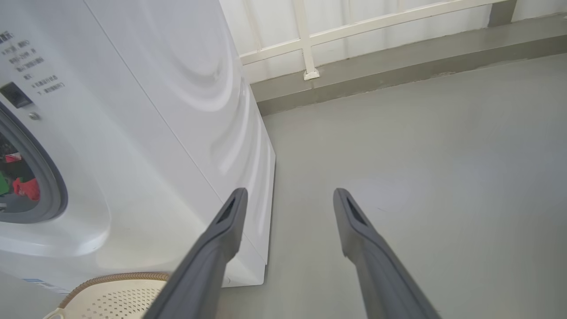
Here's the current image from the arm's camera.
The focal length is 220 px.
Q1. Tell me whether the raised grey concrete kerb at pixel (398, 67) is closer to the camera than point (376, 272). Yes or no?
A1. no

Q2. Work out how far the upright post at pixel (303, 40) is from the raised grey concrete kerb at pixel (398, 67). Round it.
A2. about 43 centimeters

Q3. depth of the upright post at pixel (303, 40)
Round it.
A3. about 96 centimeters

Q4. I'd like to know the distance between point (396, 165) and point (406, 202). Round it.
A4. about 14 centimeters

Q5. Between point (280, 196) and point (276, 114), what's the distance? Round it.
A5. about 53 centimeters

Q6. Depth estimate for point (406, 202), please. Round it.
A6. about 53 centimeters

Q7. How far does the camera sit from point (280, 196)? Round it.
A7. about 66 centimeters

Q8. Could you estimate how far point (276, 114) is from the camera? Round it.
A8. about 105 centimeters

